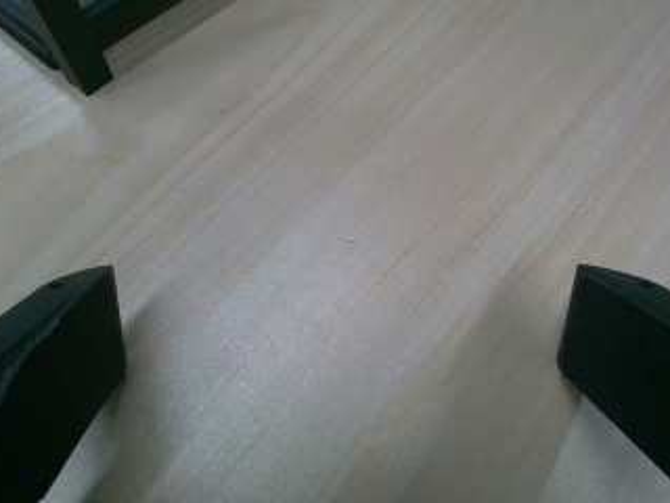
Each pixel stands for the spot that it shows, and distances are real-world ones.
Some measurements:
Prompt: How far does point x=101, y=355 sit from point x=608, y=294?
Response: 9.8 cm.

Prompt: So how far away from us is point x=493, y=242 in this picture?
Response: 15.0 cm.

Prompt: Can you tell me which is farther away, point x=608, y=294 or point x=5, y=168?
Response: Point x=5, y=168.

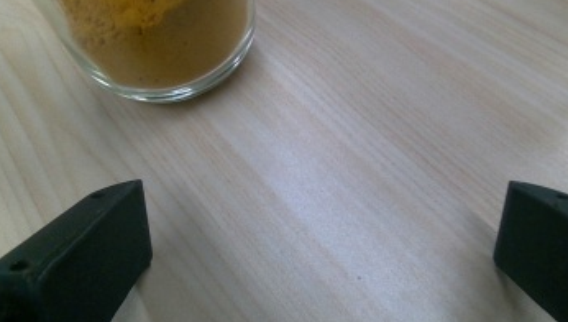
Prompt: How far does point x=467, y=263 sit from point x=4, y=151?
Response: 11.2 cm.

Prompt: So how far away from us is point x=4, y=151 in this picture?
Response: 8.9 cm.

Prompt: Can you tell me which is farther away, point x=437, y=7 or point x=64, y=174?
Response: Point x=437, y=7.

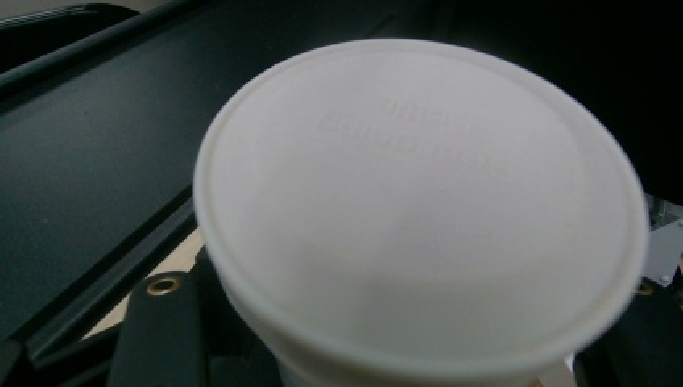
Prompt: How far does point x=63, y=65 sit from point x=70, y=34?
Response: 61.7 cm.

Prompt: So how far away from us is point x=21, y=73 in this picture?
Response: 13.8 cm.

Prompt: Can you tell me which is farther away, point x=94, y=20 or point x=58, y=60?
Response: Point x=94, y=20.

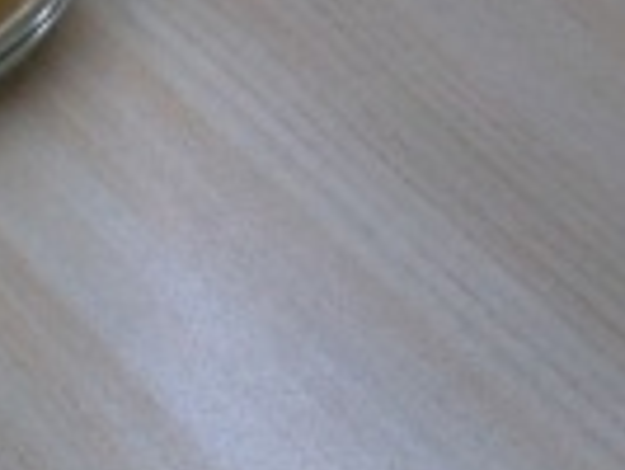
Prompt: How far does point x=397, y=373 sit from point x=406, y=434?
Response: 0.6 cm.

Prompt: So how far away from us is point x=397, y=373 in this picture?
Response: 8.6 cm.

Prompt: Can you tell me which is farther away, point x=157, y=411 or point x=397, y=91?
Response: Point x=397, y=91.

